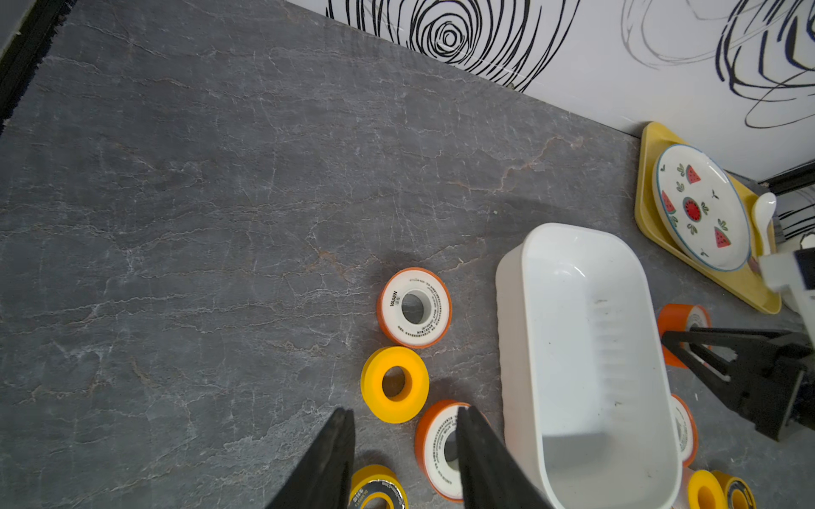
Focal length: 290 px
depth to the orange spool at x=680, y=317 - 12.4 in
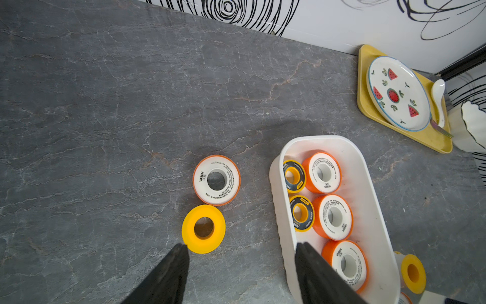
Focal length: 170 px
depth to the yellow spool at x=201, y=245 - 8.8 in
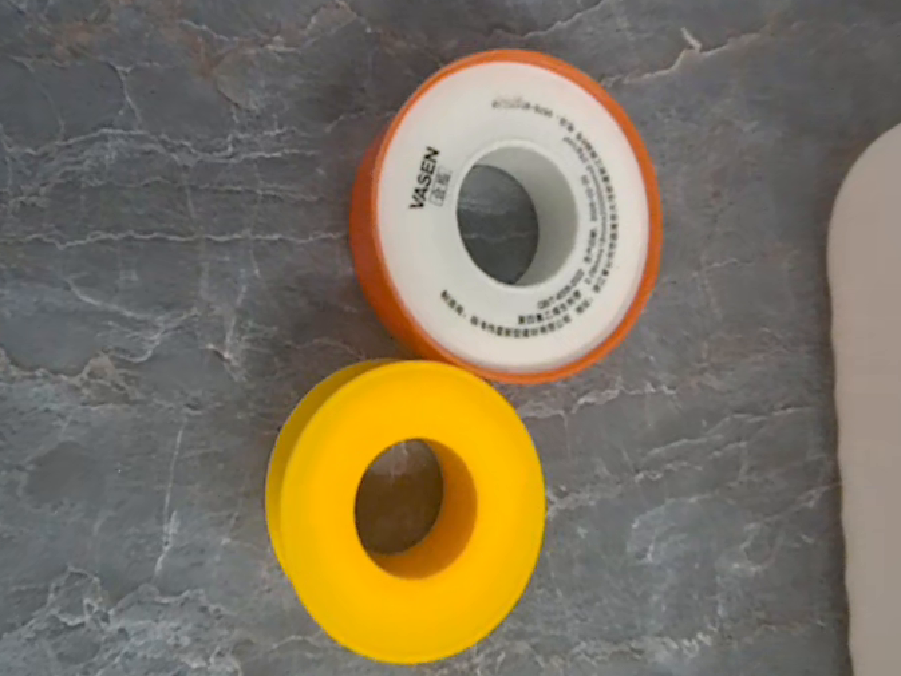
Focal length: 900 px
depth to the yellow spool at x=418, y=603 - 7.3 in
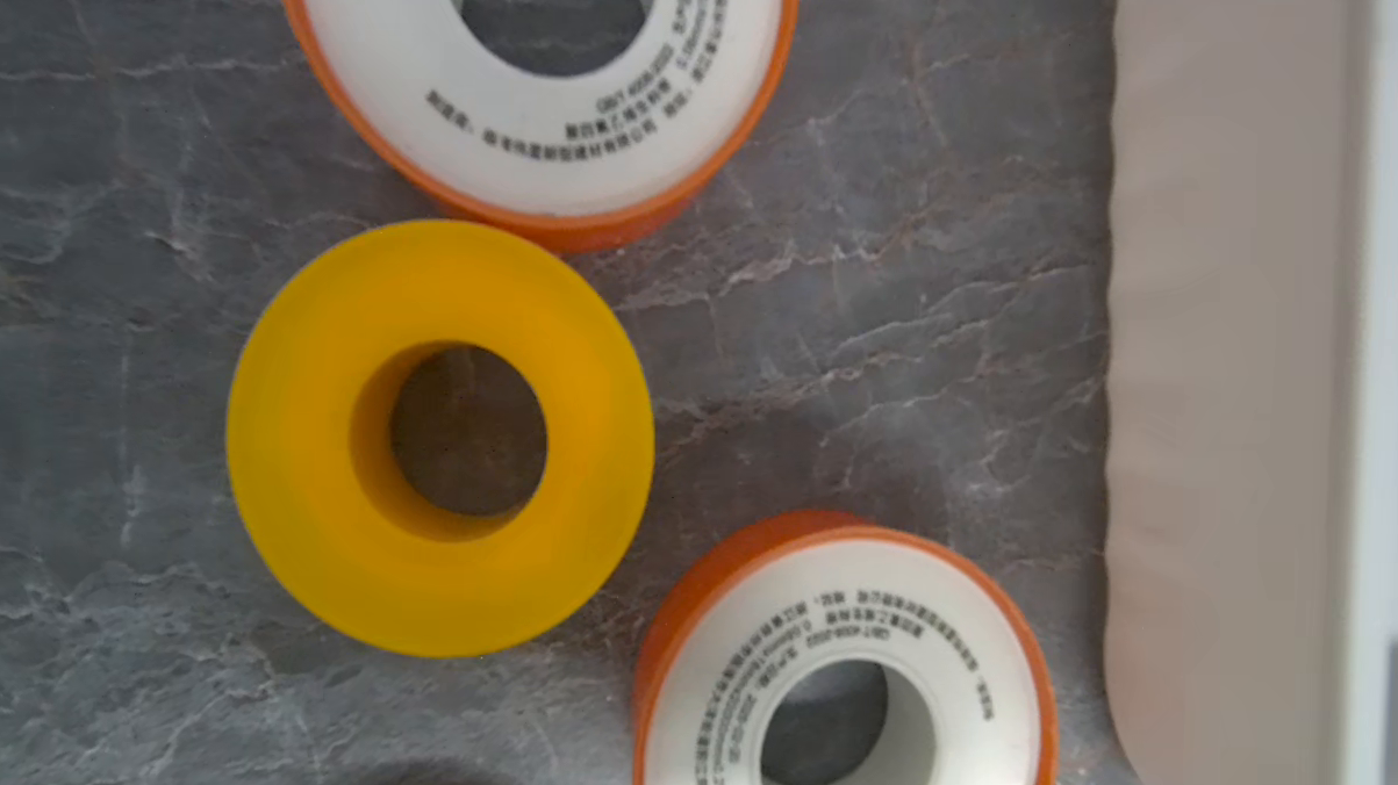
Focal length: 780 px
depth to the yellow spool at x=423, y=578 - 4.4 in
